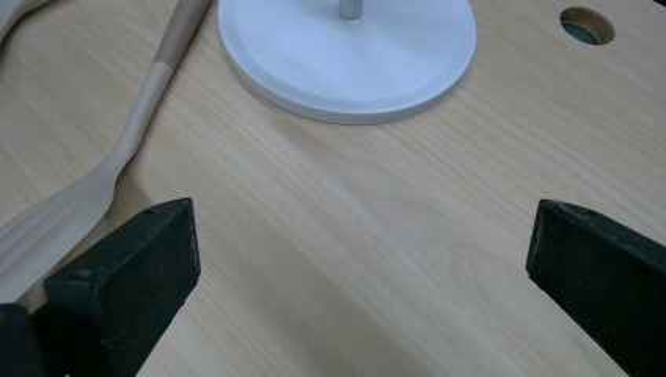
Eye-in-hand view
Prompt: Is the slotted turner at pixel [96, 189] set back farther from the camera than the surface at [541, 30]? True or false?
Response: false

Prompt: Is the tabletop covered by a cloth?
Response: No, the tabletop is bare.

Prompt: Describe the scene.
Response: A light wood-grain tabletop is seen between two dark gripper fingers. A beige slotted turner lies on the left, with part of another item at the top left corner. A round white base with a post stands at the top, and there is a round hole in the table at the upper right.

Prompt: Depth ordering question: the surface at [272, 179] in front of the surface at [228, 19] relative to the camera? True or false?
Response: true

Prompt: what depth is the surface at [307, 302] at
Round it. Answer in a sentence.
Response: The surface at [307, 302] lies at roughly 7 in from the camera.

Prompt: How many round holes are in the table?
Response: There is one round hole in the table.

